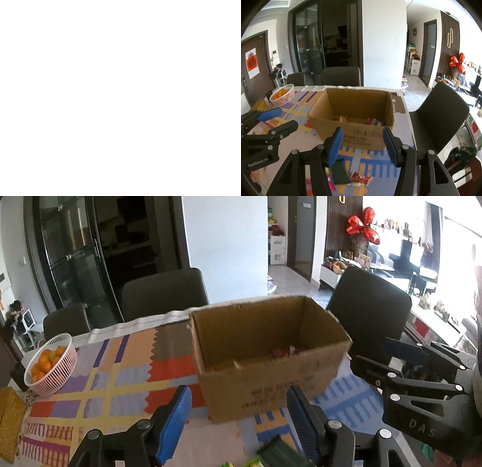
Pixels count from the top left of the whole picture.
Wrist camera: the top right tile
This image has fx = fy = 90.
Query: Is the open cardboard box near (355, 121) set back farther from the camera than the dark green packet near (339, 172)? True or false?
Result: true
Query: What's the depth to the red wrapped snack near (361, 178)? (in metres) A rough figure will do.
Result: Roughly 0.20 m from the viewpoint.
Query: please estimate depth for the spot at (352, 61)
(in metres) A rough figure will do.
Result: Its depth is about 1.50 m.
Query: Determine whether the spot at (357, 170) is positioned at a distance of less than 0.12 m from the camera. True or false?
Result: false
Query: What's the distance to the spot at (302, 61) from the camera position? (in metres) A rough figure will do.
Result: Roughly 1.52 m.
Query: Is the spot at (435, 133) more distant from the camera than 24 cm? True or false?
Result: true
